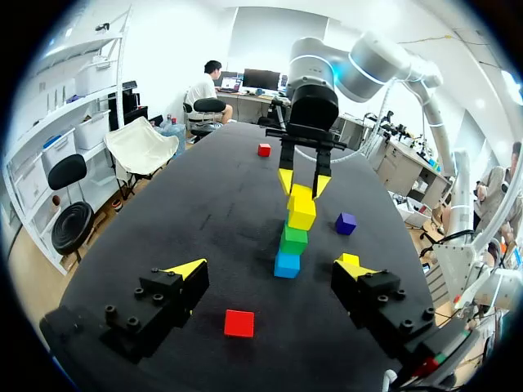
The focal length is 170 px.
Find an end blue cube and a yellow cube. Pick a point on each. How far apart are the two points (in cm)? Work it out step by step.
End blue cube: pixel (288, 263), depth: about 22.0 cm
Yellow cube: pixel (302, 216), depth: about 21.8 cm
Offset across the image: about 6.7 cm
Depth offset = 22.0 - 21.8 = 0.2 cm
Straight-line distance = sqrt(offset across the image^2 + depth offset^2) = sqrt(6.7^2 + 0.2^2) = 6.7 cm
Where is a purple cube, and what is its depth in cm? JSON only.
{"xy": [346, 222], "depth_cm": 30.5}
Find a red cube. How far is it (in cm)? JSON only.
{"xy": [239, 322], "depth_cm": 14.9}
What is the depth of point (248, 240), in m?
0.276
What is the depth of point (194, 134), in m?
1.331
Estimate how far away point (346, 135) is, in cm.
258.0
